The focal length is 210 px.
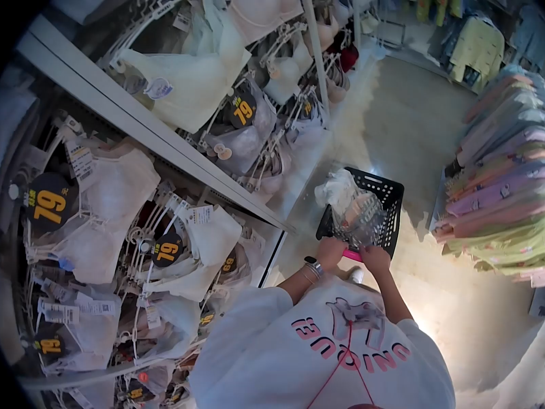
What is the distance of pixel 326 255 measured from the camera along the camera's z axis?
55.5 cm

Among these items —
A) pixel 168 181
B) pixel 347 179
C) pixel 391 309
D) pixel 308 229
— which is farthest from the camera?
pixel 308 229

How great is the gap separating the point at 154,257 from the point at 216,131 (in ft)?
1.29

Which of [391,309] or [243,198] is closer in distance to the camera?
[391,309]

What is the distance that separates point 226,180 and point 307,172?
2.271 ft

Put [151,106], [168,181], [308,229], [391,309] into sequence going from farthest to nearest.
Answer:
[308,229]
[168,181]
[391,309]
[151,106]

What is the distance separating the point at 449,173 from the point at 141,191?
64.80 inches

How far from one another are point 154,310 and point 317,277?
482 mm

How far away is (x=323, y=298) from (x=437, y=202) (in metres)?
1.43

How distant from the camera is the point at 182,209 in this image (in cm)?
47.0

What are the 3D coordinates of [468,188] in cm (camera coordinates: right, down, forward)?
(85.6, -8.1, 61.6)

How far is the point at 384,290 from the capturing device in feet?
1.52

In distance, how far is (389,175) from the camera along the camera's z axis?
140.7 cm

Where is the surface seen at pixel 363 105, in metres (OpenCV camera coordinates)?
(0.794, -0.899, 1.601)

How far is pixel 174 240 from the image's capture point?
481 mm

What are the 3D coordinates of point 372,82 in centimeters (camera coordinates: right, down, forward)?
(94.6, -120.9, 162.5)

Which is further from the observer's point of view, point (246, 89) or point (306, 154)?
point (306, 154)

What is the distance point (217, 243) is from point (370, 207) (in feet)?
3.22

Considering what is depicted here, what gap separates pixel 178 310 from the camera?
54.6 cm

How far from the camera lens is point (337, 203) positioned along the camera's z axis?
101.9cm

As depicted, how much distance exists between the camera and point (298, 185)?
118.0cm

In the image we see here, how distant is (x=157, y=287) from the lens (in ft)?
1.53
